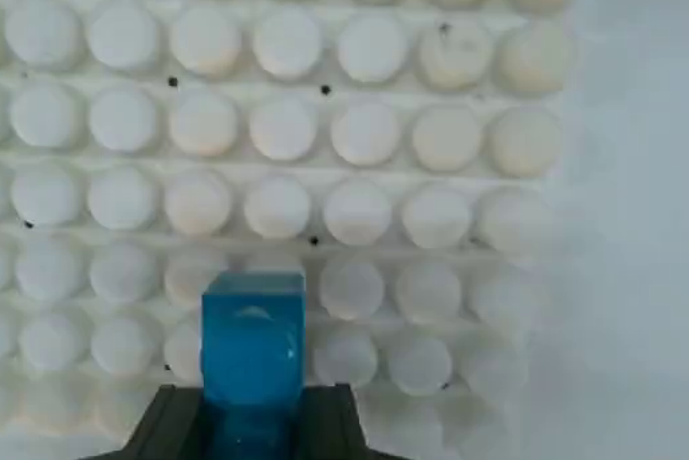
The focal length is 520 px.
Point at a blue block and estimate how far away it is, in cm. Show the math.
Position in the image: (251, 349)
Edge pixels: (208, 417), (296, 417)
Apparent span = 296 - 208 = 88 px
Real span ≈ 2.3 cm
Distance from the camera = focal length · real span / apparent span = 520 · 2.3 / 88 = 13.6 cm
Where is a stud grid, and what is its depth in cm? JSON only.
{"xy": [256, 120], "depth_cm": 19.9}
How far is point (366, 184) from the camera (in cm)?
20.4
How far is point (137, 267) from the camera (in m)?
0.213
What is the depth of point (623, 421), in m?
0.243
